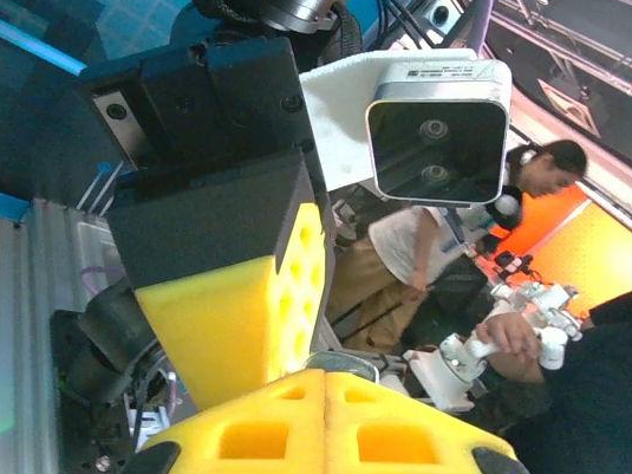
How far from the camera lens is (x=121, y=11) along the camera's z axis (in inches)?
21.65

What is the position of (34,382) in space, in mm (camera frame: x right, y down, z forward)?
(-285, 147, 465)

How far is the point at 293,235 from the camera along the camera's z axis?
0.122 m

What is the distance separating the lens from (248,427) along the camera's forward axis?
0.237 feet

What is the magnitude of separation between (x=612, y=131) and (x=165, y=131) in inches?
216.05

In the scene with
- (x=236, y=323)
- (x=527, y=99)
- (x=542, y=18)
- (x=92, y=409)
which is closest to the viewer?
(x=236, y=323)

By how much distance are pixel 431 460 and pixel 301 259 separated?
0.071 m

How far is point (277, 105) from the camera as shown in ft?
0.439

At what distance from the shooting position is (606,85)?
4.304 m

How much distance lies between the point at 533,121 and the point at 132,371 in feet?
18.446

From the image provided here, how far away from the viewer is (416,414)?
2.85 inches

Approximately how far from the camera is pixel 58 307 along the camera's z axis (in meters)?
0.550

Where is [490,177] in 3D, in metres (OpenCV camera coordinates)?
(0.056, -0.019, 0.145)

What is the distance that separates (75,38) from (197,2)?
45.4 centimetres

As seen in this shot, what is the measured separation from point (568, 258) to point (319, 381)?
4.618 meters

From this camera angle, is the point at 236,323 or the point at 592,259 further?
the point at 592,259

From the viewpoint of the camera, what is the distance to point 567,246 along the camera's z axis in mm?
4140

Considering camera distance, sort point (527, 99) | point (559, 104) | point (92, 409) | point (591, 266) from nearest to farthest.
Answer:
point (92, 409) < point (591, 266) < point (559, 104) < point (527, 99)

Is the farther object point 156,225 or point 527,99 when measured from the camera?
point 527,99

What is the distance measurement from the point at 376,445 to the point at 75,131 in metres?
0.669

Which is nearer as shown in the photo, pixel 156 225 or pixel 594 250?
pixel 156 225

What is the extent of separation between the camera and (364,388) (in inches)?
3.22

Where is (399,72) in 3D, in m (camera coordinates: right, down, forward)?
(0.026, -0.051, 0.140)
